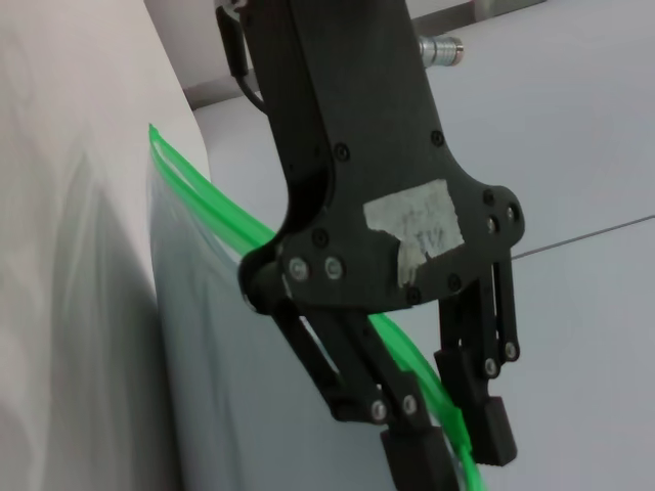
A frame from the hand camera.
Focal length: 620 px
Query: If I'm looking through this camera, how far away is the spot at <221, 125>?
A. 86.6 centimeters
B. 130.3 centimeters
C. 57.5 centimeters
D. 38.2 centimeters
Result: A
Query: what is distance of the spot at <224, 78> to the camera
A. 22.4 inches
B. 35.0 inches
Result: B
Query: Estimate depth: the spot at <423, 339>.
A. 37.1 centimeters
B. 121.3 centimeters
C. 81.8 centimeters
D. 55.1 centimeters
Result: D
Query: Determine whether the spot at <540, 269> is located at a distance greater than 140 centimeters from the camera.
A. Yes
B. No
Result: B
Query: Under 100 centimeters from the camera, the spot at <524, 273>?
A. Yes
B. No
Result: A
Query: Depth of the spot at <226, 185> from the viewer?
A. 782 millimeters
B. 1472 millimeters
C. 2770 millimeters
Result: A
